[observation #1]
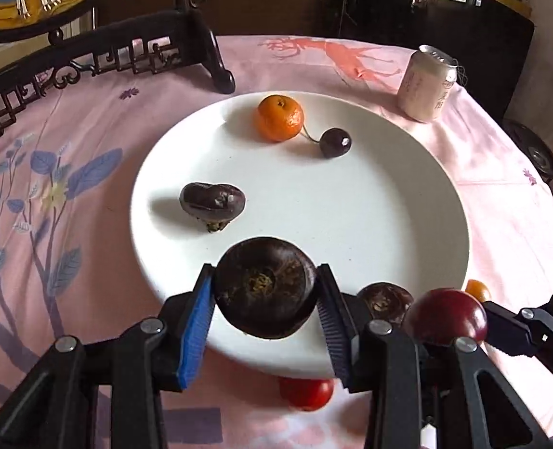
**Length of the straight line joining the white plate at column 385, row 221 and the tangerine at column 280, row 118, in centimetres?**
12.7cm

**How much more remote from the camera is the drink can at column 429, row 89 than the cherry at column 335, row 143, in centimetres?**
4.7cm

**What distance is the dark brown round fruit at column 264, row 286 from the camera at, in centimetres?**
11.2cm

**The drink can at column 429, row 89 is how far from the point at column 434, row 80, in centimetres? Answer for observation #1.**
1.5cm

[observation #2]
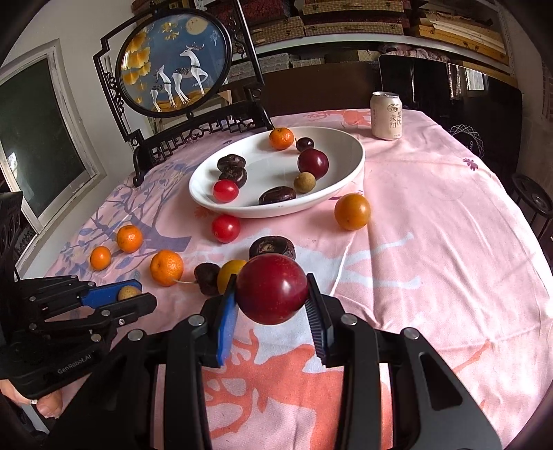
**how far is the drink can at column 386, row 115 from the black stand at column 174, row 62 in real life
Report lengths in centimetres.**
49.3cm

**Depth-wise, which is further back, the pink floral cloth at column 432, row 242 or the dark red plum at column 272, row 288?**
The pink floral cloth

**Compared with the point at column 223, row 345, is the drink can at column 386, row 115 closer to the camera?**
No

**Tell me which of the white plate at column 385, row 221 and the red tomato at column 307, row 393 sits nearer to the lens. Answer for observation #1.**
The red tomato

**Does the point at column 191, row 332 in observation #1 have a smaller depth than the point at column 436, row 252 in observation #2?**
Yes

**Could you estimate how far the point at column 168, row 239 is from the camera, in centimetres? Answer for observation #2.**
26.3cm

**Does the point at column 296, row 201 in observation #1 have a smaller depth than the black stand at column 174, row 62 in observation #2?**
Yes

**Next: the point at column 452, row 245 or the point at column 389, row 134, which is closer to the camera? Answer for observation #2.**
The point at column 452, row 245

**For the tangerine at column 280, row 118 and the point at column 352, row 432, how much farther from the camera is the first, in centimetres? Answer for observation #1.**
10.1cm

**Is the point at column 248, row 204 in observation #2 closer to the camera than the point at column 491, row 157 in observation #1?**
Yes

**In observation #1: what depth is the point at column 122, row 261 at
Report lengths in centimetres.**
18.8cm

